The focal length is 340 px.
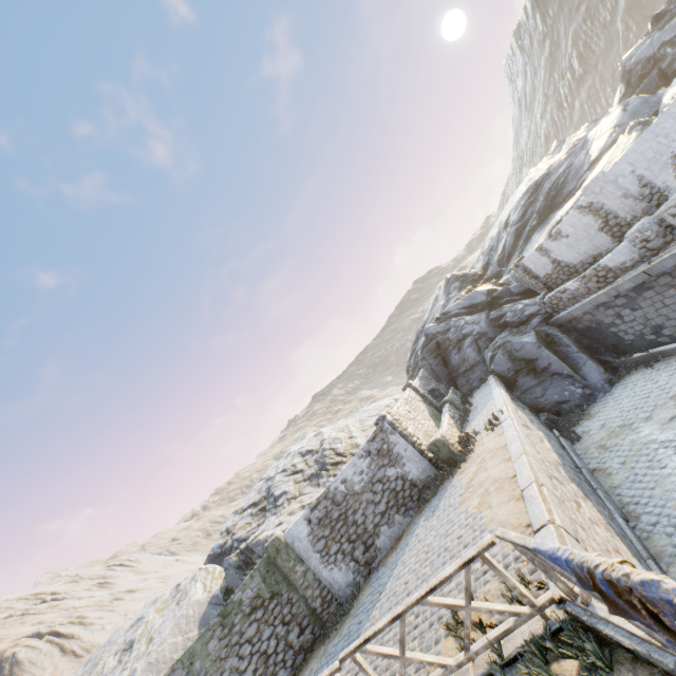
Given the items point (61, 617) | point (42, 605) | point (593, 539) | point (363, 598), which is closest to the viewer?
point (593, 539)

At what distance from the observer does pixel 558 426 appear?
15750 mm

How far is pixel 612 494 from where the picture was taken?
10.1 metres

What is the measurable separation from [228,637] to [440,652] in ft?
27.4

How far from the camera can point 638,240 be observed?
1100 cm

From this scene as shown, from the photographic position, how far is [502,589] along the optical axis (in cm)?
560

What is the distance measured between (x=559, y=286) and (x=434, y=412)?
8803 mm

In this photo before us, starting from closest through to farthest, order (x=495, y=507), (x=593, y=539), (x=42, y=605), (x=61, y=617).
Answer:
(x=593, y=539) < (x=495, y=507) < (x=61, y=617) < (x=42, y=605)

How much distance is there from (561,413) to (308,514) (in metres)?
12.6

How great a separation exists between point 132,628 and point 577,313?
2516 cm

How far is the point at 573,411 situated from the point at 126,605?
162 ft

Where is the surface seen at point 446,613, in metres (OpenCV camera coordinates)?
(2.05, 5.21, 6.39)

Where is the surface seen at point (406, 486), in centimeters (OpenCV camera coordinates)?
(254, 554, 1262)

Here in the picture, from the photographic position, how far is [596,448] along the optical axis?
487 inches

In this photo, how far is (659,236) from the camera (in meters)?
10.6

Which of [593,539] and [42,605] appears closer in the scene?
[593,539]

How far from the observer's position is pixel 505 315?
19.1 meters

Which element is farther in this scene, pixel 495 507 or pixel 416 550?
pixel 416 550

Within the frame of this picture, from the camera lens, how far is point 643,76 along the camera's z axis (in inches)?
981

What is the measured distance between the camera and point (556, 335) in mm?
16484

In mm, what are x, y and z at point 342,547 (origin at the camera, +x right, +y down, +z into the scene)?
(166, 7308, 11781)

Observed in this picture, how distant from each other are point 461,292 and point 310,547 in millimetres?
21805

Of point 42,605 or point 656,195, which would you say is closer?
point 656,195
